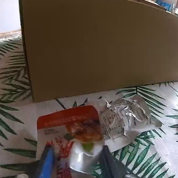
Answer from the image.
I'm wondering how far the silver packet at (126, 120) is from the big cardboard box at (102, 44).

roughly 8.1 cm

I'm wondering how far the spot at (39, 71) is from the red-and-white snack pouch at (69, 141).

roughly 7.6 cm

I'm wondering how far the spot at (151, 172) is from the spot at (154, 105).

roughly 10.1 cm

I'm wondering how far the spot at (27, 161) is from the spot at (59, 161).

roughly 3.9 cm

